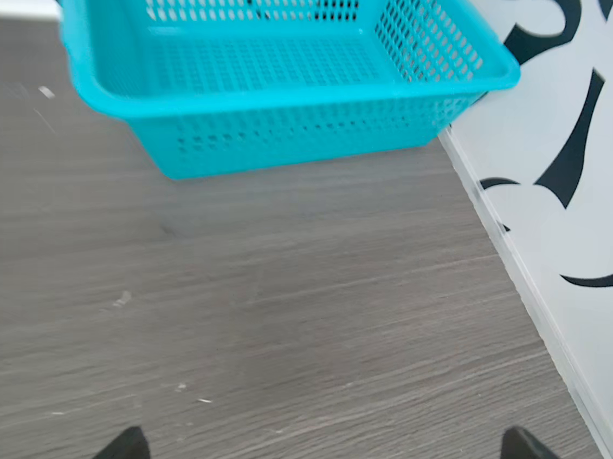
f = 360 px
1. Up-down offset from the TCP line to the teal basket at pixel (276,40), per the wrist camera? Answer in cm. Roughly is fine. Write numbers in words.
up by nine centimetres
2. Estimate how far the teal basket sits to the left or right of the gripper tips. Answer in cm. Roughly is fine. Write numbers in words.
left by six centimetres
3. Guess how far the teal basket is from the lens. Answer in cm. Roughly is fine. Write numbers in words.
forty-four centimetres
